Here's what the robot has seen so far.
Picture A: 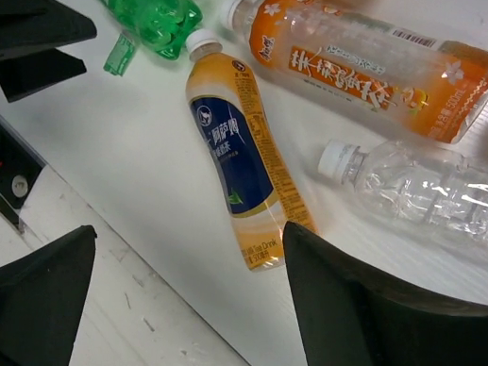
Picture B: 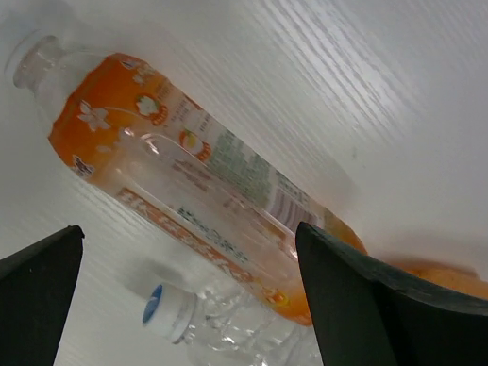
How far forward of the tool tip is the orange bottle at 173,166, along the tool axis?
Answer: about 0.034 m
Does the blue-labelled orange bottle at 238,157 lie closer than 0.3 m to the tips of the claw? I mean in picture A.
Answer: yes
